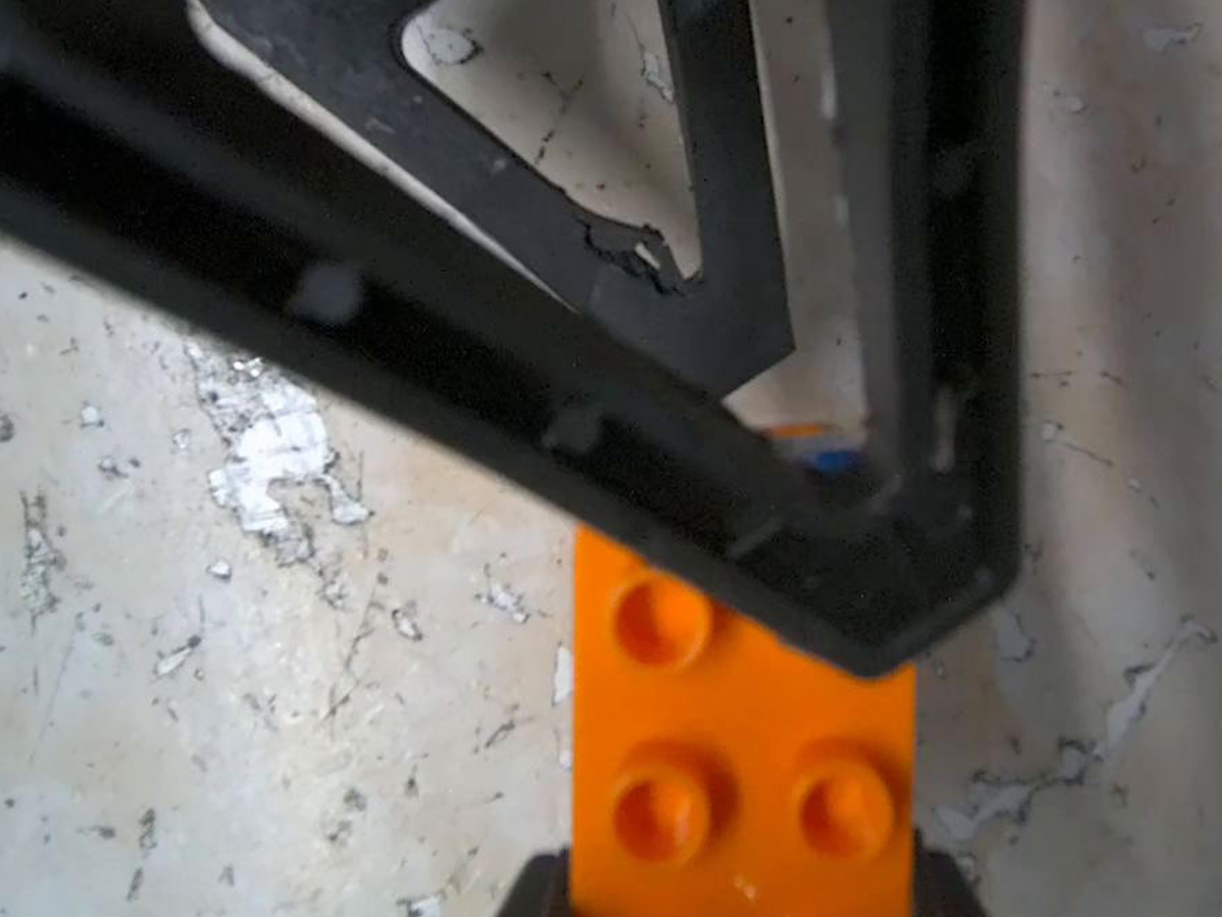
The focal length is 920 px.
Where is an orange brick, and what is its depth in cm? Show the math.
Position in the image: (739, 757)
Edges: (570, 877), (909, 883)
Span in pixels = sqrt((909 - 570)^2 + (883 - 877)^2) = 339 px
Physical span ≈ 2.9 cm
Depth = focal length * physical span / span in pixels = 920 * 2.9 / 339 = 7.9 cm
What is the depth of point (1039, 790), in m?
0.161
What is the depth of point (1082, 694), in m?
0.162
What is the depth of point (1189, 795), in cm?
16.3
